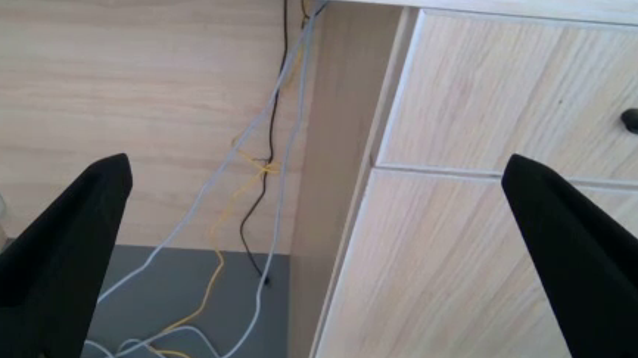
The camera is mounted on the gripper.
The camera is separated from the point at 212,49 by 85.7cm.
The distance separating the point at 242,93 and the point at 209,239 is roughly 45.1cm.
From the camera's viewpoint, the farther of the point at 209,239 and the point at 242,93 is the point at 209,239.
Of the point at 27,211 and the point at 118,121, nearest the camera position is the point at 118,121.
In camera coordinates, the point at 151,336 has a depth of 108.7cm.
